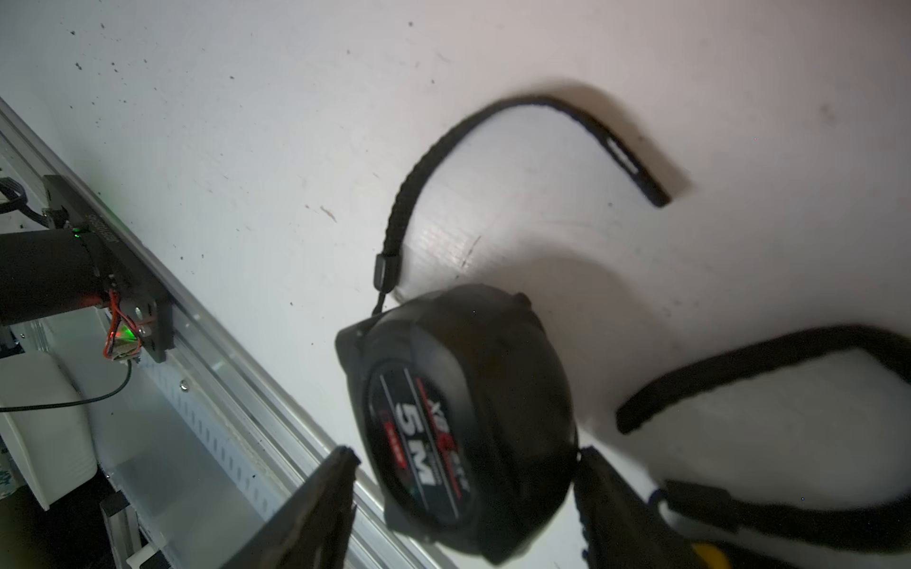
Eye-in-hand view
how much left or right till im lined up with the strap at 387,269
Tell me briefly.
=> Laterally, the strap at 387,269 lies away from the gripper tips by 2.8 centimeters left.
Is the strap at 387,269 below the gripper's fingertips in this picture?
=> No.
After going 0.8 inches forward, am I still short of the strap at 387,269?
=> yes
